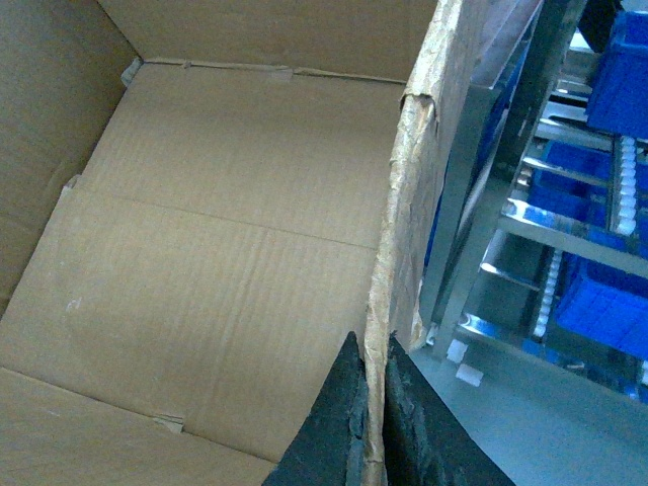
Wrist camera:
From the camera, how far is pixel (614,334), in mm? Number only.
928
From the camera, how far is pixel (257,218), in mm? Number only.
301
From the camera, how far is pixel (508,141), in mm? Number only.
591
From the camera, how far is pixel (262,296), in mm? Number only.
278
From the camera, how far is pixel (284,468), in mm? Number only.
62
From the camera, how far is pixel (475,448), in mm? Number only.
65
